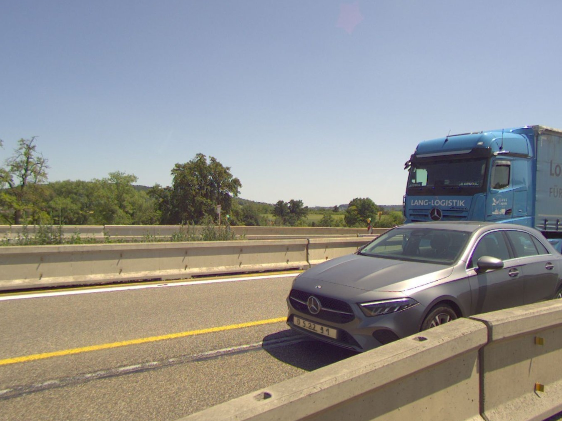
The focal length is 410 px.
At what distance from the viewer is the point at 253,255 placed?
34.3ft

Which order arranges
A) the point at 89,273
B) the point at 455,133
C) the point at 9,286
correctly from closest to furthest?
1. the point at 9,286
2. the point at 89,273
3. the point at 455,133

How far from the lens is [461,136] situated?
1157 cm

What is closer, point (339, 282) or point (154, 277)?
point (339, 282)

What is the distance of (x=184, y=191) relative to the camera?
5641 centimetres

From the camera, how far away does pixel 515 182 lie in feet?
38.3

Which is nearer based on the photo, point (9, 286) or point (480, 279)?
point (480, 279)

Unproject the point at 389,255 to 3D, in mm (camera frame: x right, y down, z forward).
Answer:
(1329, 544, 5239)

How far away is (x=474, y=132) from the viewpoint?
11.5m

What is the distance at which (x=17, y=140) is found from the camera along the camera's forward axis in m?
39.1

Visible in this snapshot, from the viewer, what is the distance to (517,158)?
11652mm

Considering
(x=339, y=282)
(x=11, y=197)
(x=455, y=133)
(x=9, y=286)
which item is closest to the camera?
(x=339, y=282)

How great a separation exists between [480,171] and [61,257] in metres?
11.1

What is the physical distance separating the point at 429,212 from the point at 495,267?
707cm

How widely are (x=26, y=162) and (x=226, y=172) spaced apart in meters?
27.6

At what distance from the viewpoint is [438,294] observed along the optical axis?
4.28m

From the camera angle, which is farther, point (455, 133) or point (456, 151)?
point (455, 133)

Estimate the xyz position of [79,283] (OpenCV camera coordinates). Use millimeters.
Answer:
(-3947, 1372, 7707)

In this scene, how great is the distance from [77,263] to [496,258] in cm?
704

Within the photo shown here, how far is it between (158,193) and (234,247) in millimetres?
54933

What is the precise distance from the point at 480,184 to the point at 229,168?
5150cm

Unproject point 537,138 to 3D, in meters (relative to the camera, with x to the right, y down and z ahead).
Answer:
(7.31, -1.98, 12.49)

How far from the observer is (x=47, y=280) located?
23.9 ft
